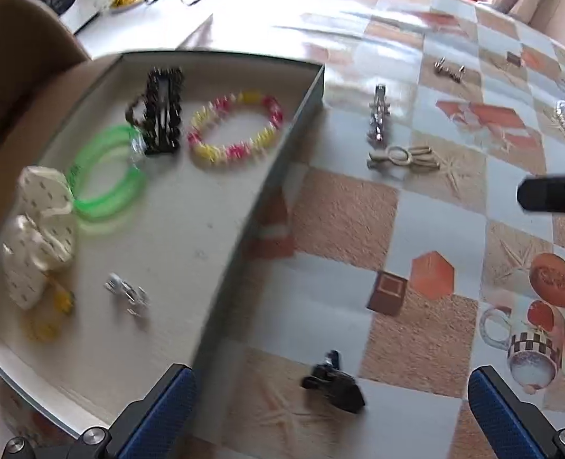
How far apart are the spot at (159, 126) and the spot at (483, 379) in real space, point to point?
The distance is about 24.9 cm.
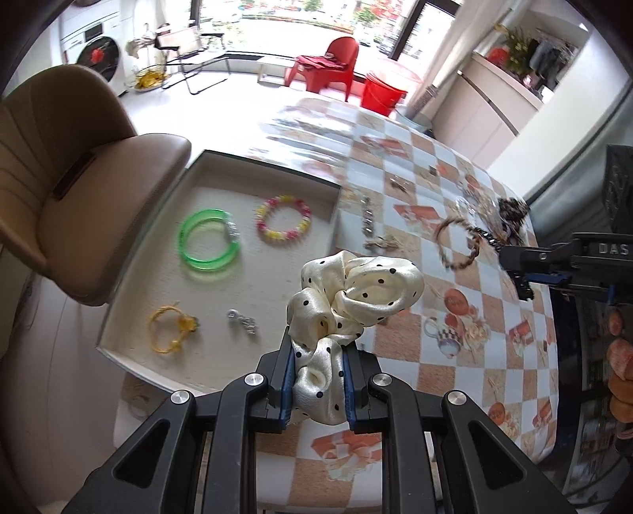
How far apart are the spot at (414, 319) and the spot at (191, 192) in real space, point to point?
The distance is about 34.5 cm.
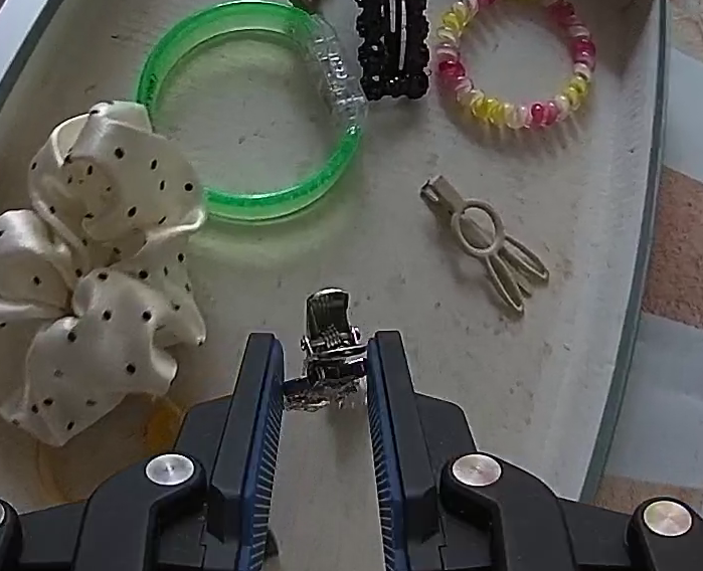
How far apart are the spot at (671, 492) and the spot at (252, 296) in real space, point to point?
The distance is about 17.8 cm.
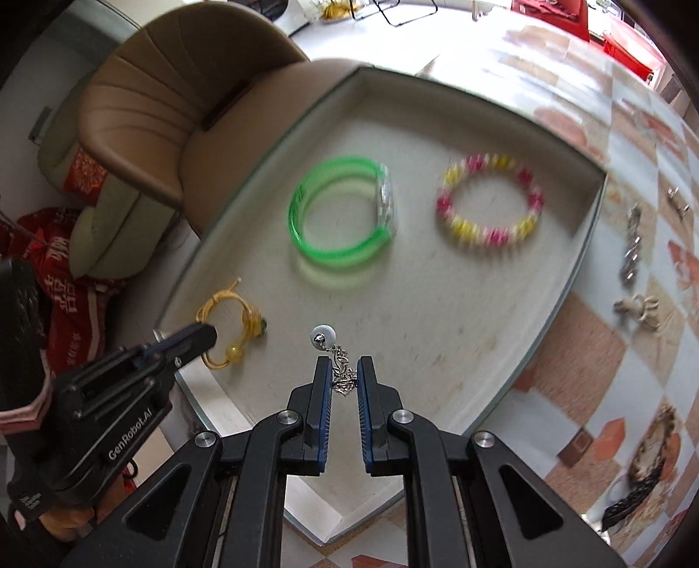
How far apart are the spot at (248, 294) and the spot at (396, 468) in real space, point to point?
The distance is about 16.2 cm.
